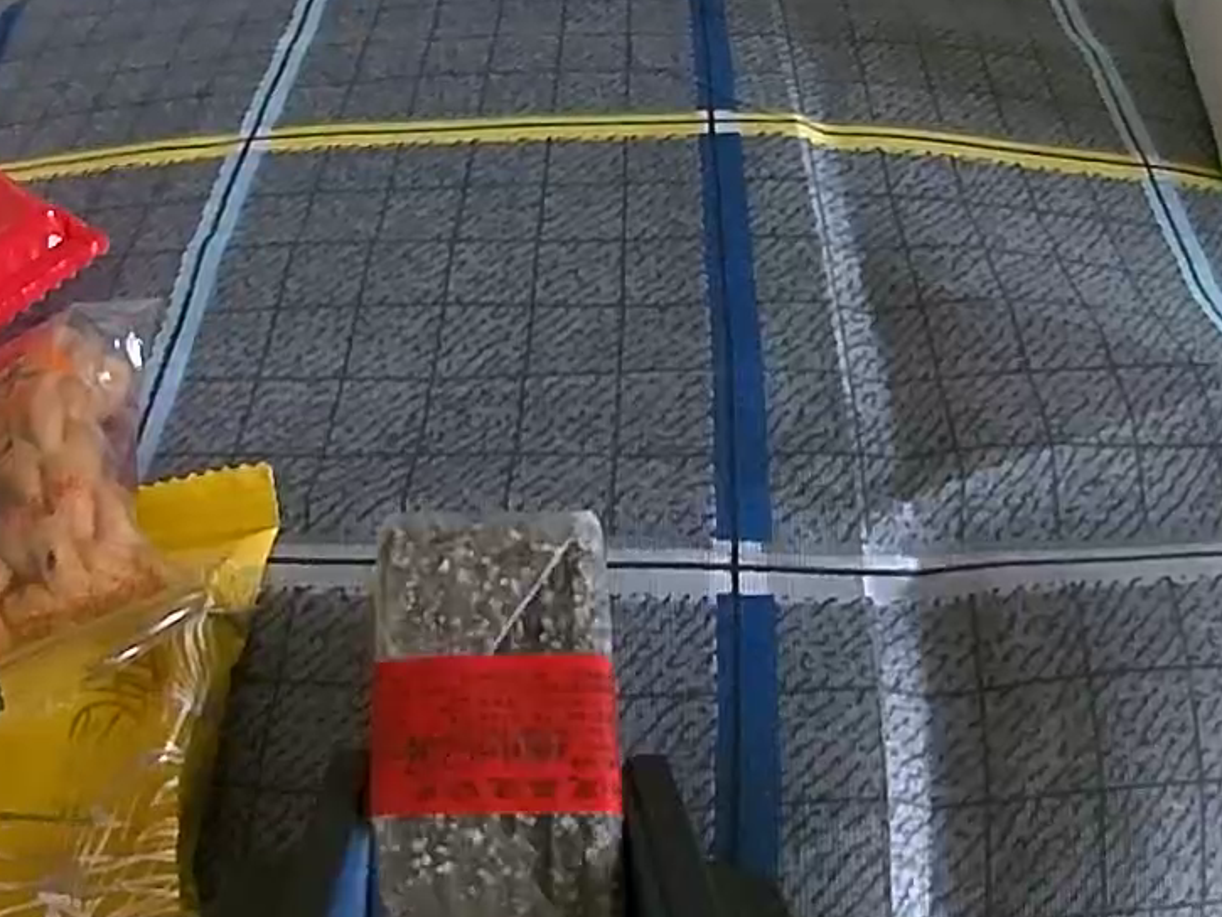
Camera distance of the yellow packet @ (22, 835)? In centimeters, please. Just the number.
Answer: 12
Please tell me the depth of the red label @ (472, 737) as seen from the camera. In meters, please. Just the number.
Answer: 0.11
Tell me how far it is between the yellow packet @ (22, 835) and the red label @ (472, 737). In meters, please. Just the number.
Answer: 0.06
